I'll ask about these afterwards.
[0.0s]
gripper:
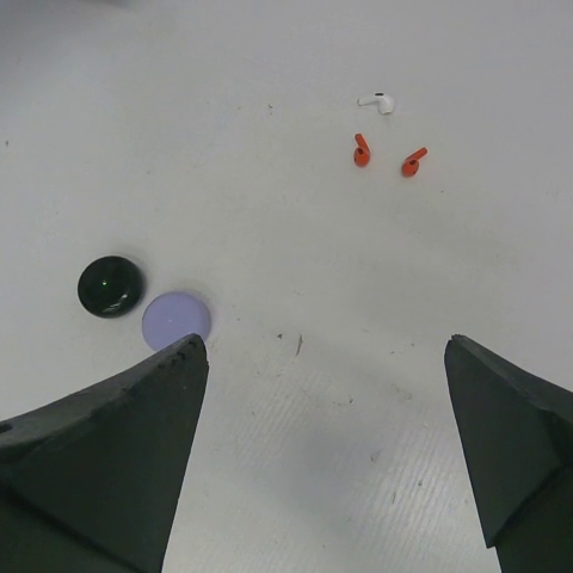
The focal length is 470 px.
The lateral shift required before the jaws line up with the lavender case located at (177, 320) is 11.3 centimeters to the left.
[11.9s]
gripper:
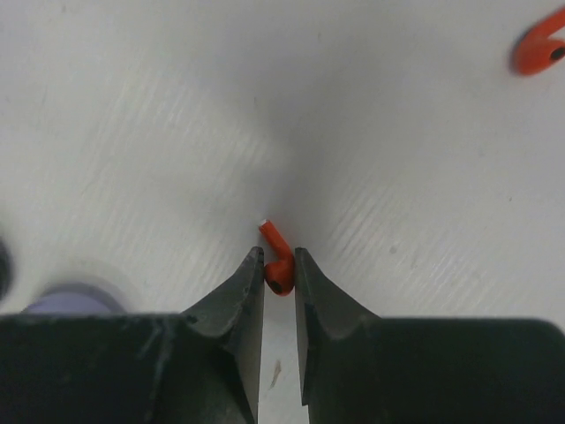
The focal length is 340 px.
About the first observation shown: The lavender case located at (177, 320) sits 34.3 centimeters from the camera.
